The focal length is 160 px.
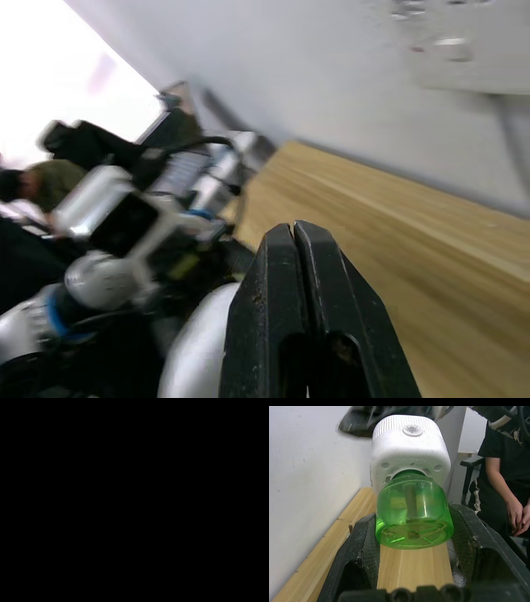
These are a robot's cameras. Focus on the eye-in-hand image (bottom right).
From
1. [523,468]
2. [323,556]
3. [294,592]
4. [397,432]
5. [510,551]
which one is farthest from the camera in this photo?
[523,468]

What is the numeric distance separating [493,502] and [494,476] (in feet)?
0.466

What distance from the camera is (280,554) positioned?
27.3 cm

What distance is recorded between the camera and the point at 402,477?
91 mm

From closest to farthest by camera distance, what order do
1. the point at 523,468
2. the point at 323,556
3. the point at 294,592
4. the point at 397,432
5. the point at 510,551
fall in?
1. the point at 510,551
2. the point at 397,432
3. the point at 294,592
4. the point at 323,556
5. the point at 523,468

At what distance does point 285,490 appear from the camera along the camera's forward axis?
0.264m

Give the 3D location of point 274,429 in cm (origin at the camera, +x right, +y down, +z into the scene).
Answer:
(-18.5, -10.8, 23.1)

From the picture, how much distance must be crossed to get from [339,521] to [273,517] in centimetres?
18.7

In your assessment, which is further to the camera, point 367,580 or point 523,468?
point 523,468

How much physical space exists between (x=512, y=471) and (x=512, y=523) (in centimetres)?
29.4

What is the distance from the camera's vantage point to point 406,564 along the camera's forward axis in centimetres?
32.1

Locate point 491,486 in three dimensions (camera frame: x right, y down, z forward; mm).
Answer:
(514, -95, 896)

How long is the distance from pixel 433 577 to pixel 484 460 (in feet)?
2.722

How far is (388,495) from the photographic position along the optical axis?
88mm

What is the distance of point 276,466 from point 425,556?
0.315 meters

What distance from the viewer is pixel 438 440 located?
3.86 inches

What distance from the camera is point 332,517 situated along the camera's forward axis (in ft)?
1.427

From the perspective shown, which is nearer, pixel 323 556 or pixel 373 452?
pixel 373 452

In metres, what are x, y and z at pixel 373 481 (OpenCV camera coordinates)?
(-0.018, -0.015, 0.106)

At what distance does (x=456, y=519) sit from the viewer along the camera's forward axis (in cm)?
8.3

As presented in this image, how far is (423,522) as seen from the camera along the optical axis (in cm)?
7.6

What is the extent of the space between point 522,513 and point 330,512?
0.897 metres

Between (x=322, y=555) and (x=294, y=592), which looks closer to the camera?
(x=294, y=592)
